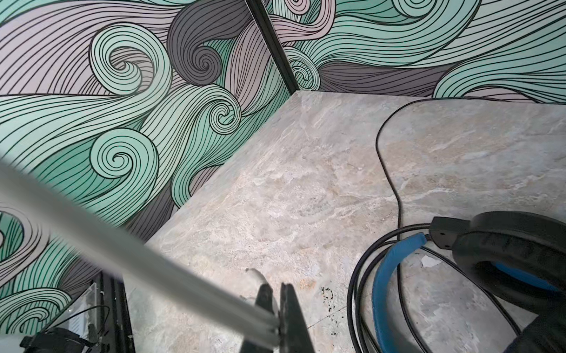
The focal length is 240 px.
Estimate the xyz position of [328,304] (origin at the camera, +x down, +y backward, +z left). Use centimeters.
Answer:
(16.4, -34.0, -6.3)

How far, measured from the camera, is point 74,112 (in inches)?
20.17

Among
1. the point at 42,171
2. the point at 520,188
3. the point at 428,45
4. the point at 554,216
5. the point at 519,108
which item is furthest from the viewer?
the point at 42,171

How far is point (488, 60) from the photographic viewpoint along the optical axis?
410mm

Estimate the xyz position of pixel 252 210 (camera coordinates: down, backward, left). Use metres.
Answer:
(0.069, -0.527, 0.067)

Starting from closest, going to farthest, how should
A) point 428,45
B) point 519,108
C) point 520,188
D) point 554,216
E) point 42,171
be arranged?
point 554,216 → point 520,188 → point 519,108 → point 428,45 → point 42,171

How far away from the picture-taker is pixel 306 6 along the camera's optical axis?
0.58 metres

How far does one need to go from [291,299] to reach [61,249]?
2.448 ft

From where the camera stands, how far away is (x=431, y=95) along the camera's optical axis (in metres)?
0.52

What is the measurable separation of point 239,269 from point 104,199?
424mm

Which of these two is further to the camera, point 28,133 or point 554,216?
point 28,133

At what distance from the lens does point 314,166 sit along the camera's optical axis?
0.53 meters

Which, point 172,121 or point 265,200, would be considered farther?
point 172,121

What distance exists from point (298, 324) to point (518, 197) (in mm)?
385

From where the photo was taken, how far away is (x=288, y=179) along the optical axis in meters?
0.54

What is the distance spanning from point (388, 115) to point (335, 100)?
0.17m

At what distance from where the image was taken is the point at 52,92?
0.48 metres

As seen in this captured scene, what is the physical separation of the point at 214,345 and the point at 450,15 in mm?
638

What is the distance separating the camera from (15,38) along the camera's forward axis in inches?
16.75

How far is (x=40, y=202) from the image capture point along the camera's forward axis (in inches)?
2.13

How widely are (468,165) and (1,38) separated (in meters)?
0.85

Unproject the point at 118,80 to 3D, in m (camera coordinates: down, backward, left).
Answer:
(-0.216, -0.542, 0.394)

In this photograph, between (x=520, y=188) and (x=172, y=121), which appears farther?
(x=172, y=121)
